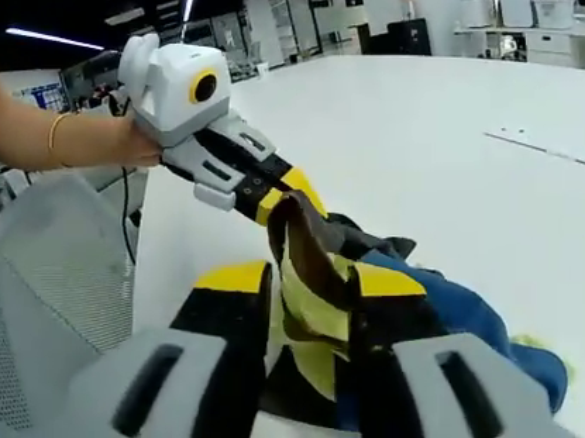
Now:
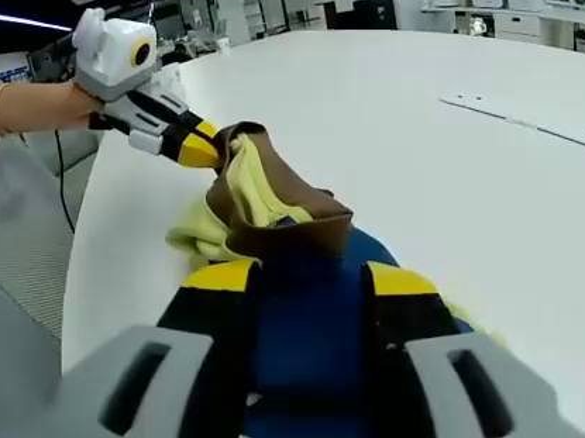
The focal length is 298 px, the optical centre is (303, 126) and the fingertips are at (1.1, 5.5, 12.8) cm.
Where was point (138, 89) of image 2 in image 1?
[209, 127]
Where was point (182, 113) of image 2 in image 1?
[265, 158]
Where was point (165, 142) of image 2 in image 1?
[238, 201]
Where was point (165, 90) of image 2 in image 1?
[245, 127]
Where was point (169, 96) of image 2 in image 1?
[251, 134]
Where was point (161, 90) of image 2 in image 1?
[240, 127]
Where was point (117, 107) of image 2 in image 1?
[179, 155]
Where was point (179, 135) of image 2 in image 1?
[257, 192]
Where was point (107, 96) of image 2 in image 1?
[166, 142]
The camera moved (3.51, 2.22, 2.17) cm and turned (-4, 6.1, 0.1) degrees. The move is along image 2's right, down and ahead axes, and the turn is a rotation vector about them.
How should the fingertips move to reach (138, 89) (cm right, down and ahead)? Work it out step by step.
Match in image 1: (209, 127)
Lens distortion: too large to triangulate
Depth by eye: about 26.1 cm
Right of the camera: about -16.4 cm
Down from the camera: about -3.7 cm
From the fingertips = (right, down, depth) - fingertips = (-16.4, -3.7, 26.1) - (1.1, 5.5, 12.8) = (-17.5, -9.2, 13.3) cm
Would closing now pinch that exact spot? no
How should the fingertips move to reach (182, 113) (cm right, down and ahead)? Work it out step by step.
Match in image 1: (265, 158)
Lens distortion: too large to triangulate
Depth by eye: about 27.5 cm
Right of the camera: about -11.9 cm
Down from the camera: about -1.3 cm
From the fingertips = (right, down, depth) - fingertips = (-11.9, -1.3, 27.5) - (1.1, 5.5, 12.8) = (-13.0, -6.8, 14.7) cm
Would closing now pinch that exact spot? no
